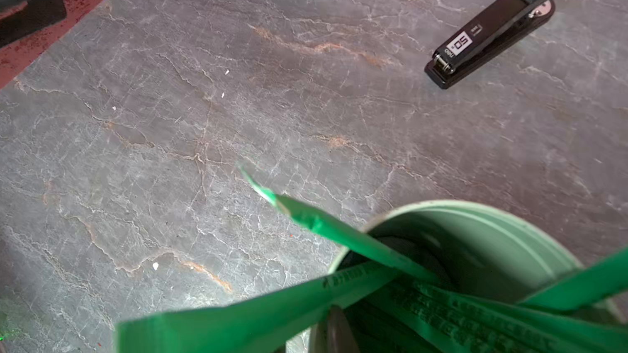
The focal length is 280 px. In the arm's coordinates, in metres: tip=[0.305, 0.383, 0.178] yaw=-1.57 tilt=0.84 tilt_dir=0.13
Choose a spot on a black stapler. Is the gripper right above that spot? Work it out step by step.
Black stapler: at (522, 10)
Going straight down, the gripper lands at: (310, 325)
Gap right in the picture ≈ 0.179 m
Gap up in the picture ≈ 0.232 m
Picture right, in the arm's axes = (cos(yaw), sin(yaw)) = (cos(-1.57), sin(-1.57)) = (0.001, -1.000)
Picture up, in the arm's axes = (-sin(yaw), cos(yaw)) = (1.000, 0.001)
Move = gap right × picture right + gap up × picture up = 0.179 × (0.001, -1.000) + 0.232 × (1.000, 0.001) = (0.232, -0.179) m
Target = tip + move = (0.305, 0.383) + (0.232, -0.179) = (0.537, 0.204) m
Distance to move = √(0.232² + (-0.179)²) = 0.293 m
Lined up (within 0.02 m)? 0.293 ≥ 0.02, so no
